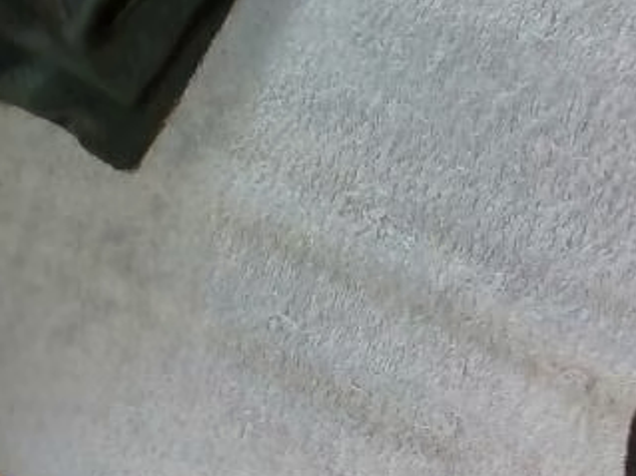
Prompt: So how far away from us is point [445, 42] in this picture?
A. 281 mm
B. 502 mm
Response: B. 502 mm

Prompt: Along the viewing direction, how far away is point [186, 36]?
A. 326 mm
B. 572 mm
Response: B. 572 mm

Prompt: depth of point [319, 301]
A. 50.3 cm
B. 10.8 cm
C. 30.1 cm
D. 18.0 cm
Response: A. 50.3 cm

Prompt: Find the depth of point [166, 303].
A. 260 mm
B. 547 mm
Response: B. 547 mm

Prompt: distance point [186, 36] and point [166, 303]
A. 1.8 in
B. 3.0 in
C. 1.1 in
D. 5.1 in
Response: D. 5.1 in

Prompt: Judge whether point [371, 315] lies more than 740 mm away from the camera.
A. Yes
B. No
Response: B. No

